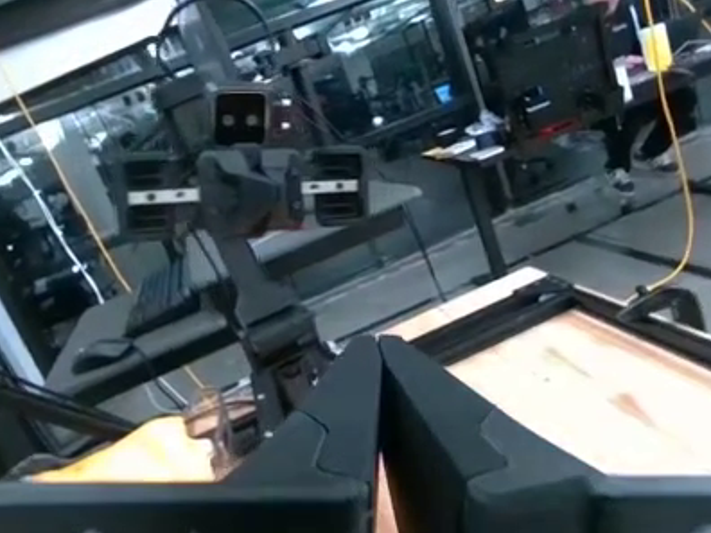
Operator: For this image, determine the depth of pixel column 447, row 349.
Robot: 29.5 in.
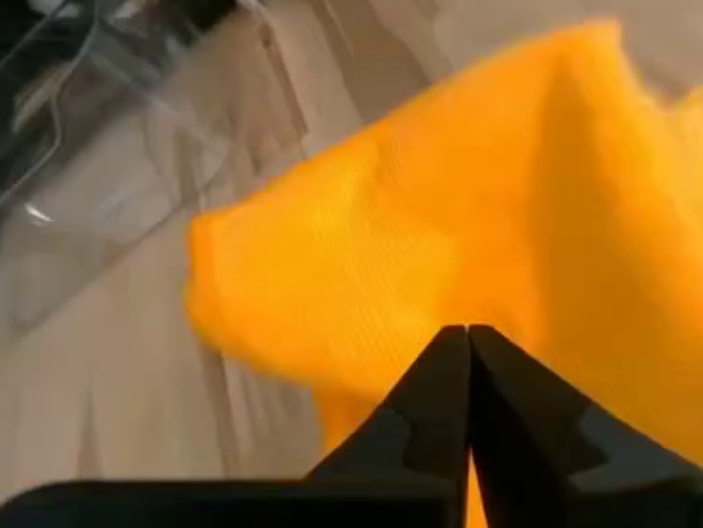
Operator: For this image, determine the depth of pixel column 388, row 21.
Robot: 13.6 in.
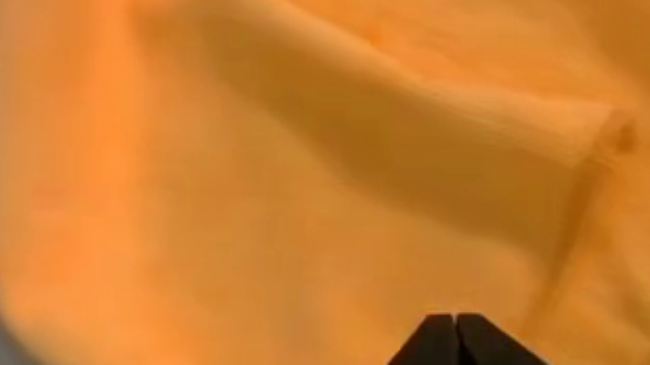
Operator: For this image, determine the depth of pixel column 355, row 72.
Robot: 8.3 in.
